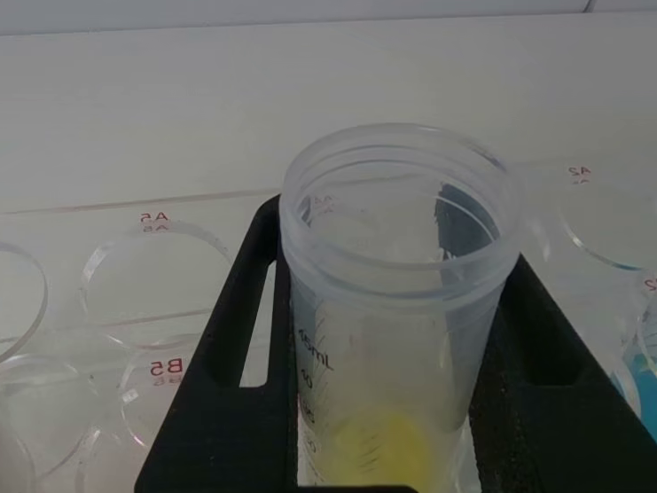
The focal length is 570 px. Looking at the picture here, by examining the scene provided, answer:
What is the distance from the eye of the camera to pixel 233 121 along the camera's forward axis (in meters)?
0.306

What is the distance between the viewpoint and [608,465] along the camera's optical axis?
69mm

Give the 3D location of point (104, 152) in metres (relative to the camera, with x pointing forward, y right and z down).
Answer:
(0.285, -0.113, -0.048)

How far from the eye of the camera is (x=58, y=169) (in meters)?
0.275

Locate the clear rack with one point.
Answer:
(116,286)

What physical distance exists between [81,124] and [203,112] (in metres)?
0.063

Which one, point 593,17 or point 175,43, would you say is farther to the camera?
point 593,17

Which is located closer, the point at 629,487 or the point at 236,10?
the point at 629,487

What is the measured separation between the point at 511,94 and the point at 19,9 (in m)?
0.296

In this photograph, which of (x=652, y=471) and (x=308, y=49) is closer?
(x=652, y=471)

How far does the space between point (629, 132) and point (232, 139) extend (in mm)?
228

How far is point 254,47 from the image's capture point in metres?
0.346

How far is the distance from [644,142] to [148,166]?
27.5cm

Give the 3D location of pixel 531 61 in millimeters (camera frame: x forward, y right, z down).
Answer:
(362, 130, -118)

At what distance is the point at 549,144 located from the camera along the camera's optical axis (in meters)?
0.318

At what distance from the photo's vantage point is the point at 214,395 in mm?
79

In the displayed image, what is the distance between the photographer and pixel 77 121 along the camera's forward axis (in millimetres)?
296

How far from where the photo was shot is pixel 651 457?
2.75 inches
